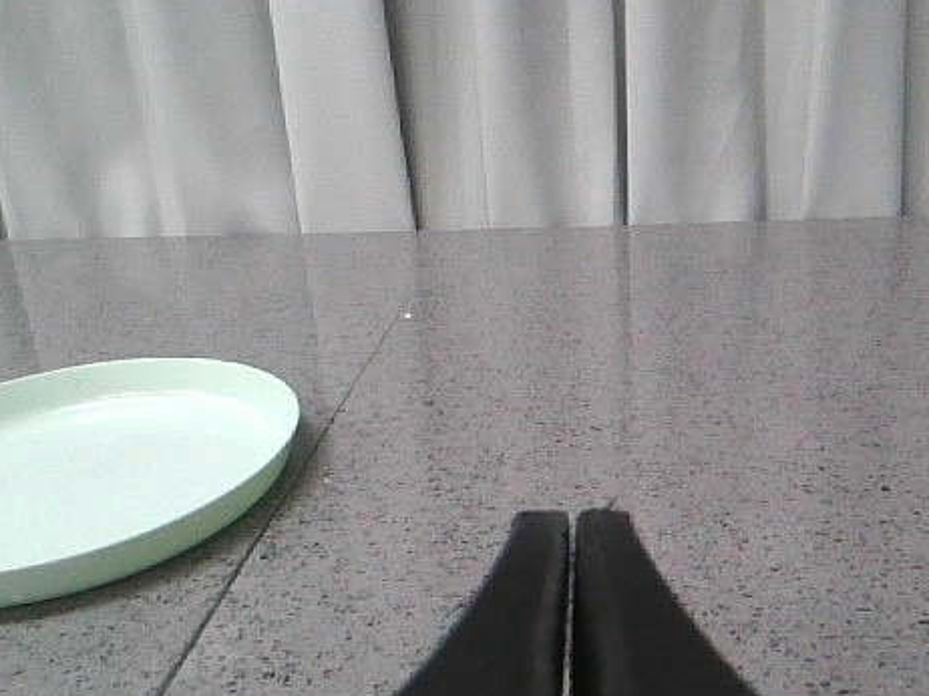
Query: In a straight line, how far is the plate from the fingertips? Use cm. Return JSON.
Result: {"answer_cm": 35.8}
